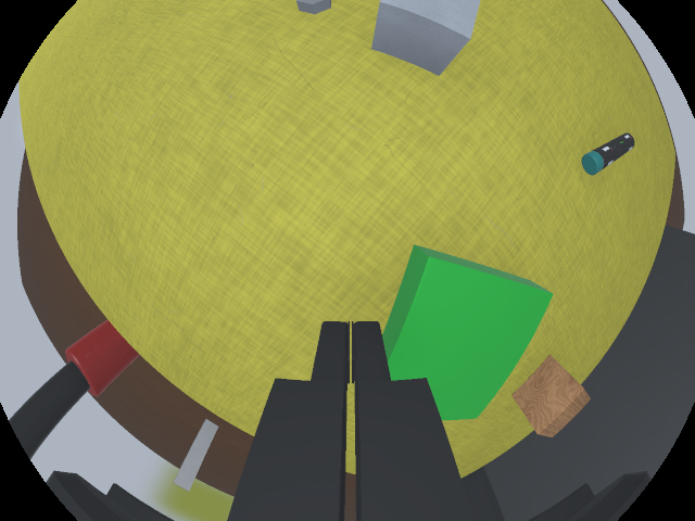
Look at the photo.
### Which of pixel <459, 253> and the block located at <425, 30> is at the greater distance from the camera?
pixel <459, 253>

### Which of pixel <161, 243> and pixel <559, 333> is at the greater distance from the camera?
pixel <559, 333>

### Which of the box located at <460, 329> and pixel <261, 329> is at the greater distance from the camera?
pixel <261, 329>

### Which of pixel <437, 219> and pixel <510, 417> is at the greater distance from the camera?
pixel <510, 417>

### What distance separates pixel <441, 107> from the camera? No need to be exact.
99 mm

